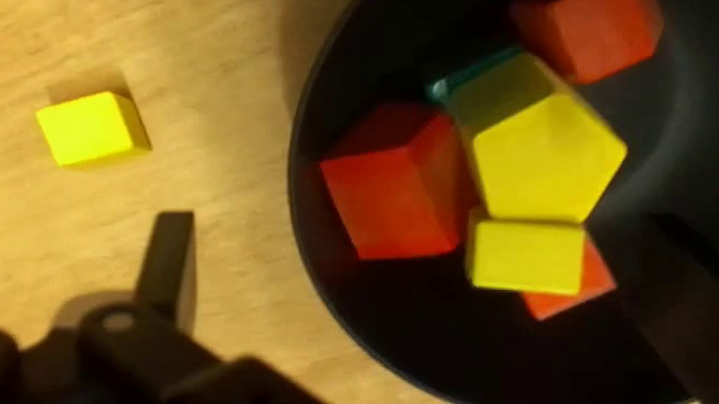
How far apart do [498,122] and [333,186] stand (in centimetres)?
5.7

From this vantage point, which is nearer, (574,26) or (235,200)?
(574,26)

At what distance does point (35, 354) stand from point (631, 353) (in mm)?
216

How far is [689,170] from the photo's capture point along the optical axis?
0.289 m

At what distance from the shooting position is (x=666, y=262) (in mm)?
153

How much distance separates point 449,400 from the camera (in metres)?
0.254

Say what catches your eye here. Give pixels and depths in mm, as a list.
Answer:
- small yellow block (527, 257): 221 mm
- yellow pentagonal block (549, 158): 216 mm

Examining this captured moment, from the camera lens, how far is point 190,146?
0.927 feet

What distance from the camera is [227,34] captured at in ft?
0.871

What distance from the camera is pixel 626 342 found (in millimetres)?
280

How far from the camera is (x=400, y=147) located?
0.236 meters

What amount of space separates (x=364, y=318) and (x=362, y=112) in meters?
0.066

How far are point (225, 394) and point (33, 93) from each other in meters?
0.213

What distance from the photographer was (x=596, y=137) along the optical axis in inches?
8.43

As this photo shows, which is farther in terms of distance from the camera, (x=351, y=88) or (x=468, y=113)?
(x=351, y=88)

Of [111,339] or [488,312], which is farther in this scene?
[488,312]

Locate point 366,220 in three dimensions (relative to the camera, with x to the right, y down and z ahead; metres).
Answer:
(0.002, 0.006, 0.250)

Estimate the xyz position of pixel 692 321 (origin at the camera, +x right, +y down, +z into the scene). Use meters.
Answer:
(0.056, 0.020, 0.145)
